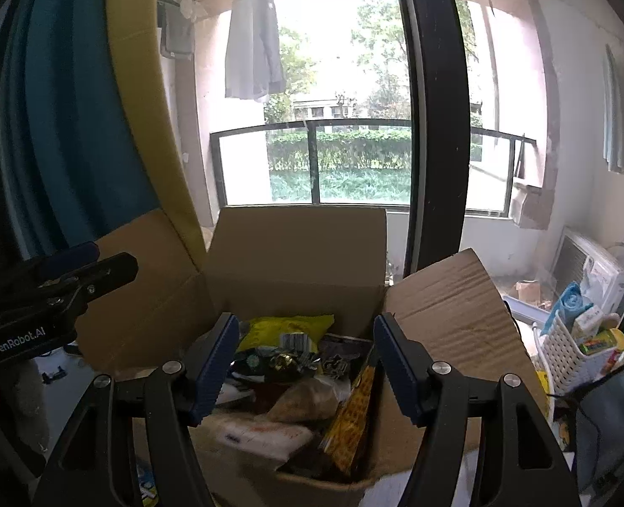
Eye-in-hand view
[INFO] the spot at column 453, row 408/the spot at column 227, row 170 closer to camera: The spot at column 453, row 408.
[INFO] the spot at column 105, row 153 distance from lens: 243 millimetres.
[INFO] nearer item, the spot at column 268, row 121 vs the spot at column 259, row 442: The spot at column 259, row 442.
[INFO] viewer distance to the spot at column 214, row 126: 1708 millimetres.
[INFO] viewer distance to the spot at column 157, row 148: 271 millimetres.
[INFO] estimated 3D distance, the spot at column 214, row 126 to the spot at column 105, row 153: 1752 millimetres.
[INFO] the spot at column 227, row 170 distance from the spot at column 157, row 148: 1748 millimetres.
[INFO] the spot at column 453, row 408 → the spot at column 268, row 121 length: 1893 millimetres.
